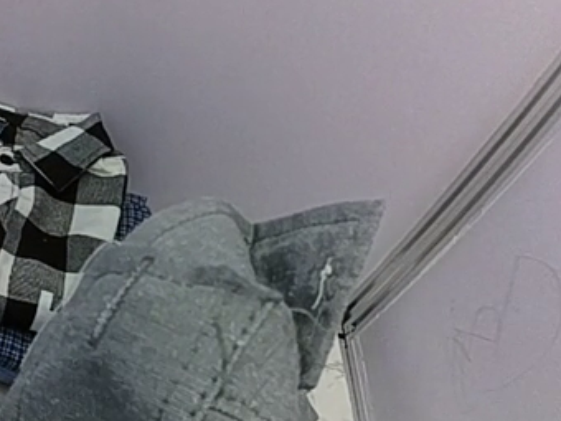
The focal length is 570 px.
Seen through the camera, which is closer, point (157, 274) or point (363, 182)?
point (157, 274)

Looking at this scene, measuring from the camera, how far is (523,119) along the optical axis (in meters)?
0.552

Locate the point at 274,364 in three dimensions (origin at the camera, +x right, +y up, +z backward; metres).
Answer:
(-0.001, -0.024, -0.088)

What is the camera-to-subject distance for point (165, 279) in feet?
0.314

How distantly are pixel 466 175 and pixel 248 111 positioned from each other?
9.93 inches

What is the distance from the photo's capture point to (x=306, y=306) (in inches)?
4.07

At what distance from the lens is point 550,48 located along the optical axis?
1.702ft

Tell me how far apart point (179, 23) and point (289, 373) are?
42.6cm

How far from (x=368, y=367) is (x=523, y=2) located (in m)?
0.450

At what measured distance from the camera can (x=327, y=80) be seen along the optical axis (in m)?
0.517

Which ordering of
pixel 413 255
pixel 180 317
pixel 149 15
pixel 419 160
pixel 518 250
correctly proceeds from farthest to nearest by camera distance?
pixel 413 255, pixel 419 160, pixel 518 250, pixel 149 15, pixel 180 317

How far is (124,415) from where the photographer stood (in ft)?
0.286

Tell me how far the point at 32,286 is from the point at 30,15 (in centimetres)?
23.7

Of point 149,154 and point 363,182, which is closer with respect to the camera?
point 149,154

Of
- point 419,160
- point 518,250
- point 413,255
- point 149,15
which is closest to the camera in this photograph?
point 149,15

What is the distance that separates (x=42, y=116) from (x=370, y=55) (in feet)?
0.996

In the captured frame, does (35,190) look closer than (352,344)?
Yes

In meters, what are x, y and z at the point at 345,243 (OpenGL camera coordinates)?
(0.013, -0.007, -0.115)

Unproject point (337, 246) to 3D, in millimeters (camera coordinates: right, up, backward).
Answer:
(11, -7, -114)

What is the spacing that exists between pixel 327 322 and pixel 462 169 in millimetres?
544

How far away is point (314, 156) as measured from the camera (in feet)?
1.878

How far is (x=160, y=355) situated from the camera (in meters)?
0.088

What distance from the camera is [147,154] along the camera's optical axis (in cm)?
54.3
